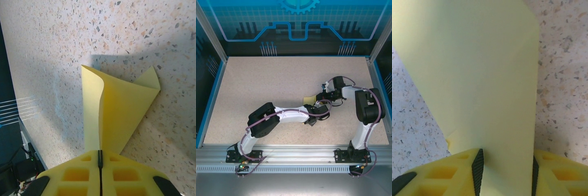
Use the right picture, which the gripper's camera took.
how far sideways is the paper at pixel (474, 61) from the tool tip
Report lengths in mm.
20 millimetres to the left
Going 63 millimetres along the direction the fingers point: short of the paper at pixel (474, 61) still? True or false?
False
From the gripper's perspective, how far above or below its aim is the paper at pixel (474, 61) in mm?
47 millimetres up
